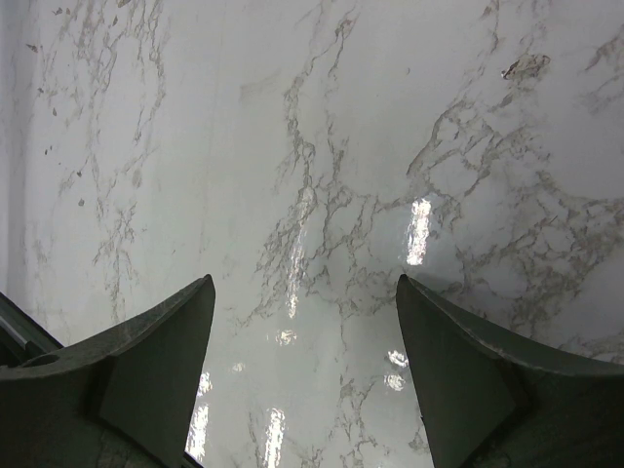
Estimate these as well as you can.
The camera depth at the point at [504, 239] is 13.1 cm.
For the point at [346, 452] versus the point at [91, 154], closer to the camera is the point at [346, 452].
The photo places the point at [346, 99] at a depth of 16.8 cm.
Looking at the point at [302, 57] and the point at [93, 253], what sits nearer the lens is the point at [302, 57].
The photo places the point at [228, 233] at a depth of 21.5 cm.
